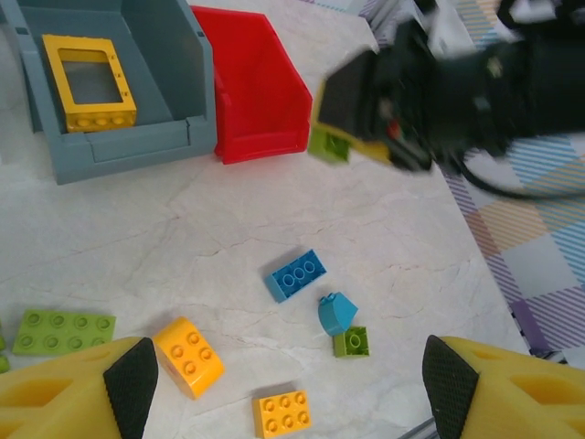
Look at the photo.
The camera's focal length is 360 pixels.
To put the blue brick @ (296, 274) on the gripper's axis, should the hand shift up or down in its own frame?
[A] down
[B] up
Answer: A
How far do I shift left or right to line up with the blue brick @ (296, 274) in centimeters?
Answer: Right by 1.0 centimeters.
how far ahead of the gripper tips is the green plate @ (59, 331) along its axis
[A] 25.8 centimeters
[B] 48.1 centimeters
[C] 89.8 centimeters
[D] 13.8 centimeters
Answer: D
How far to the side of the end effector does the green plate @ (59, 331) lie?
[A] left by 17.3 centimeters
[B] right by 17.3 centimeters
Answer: A
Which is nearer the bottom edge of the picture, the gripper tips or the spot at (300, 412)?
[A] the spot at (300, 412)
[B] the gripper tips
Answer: A
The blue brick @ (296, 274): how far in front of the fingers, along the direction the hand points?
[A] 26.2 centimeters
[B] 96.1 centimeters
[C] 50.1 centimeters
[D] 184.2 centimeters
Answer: A
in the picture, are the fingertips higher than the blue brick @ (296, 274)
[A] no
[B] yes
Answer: A
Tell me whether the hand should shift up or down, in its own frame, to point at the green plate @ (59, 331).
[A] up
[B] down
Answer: B
